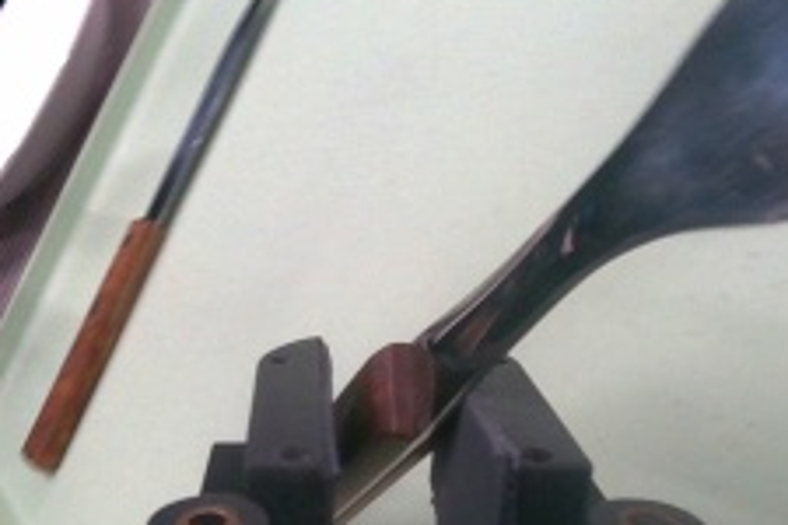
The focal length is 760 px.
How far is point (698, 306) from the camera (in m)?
0.126
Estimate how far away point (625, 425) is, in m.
0.129
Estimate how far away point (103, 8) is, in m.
0.374
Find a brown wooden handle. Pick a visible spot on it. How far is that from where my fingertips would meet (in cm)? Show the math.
Where the fingertips would meet: pixel (374, 411), depth ~ 11.2 cm
Brown wooden handle: pixel (61, 414), depth ~ 27.1 cm
Ahead = object depth - fingertip depth = 27.1 - 11.2 = 15.9 cm
Right of the fingertips ~ -9.9 cm
Down from the fingertips ~ 1.1 cm
Distance = sqrt(ahead**2 + right**2 + down**2) = sqrt(15.9**2 + (-9.9)**2 + 1.1**2) = 18.8 cm
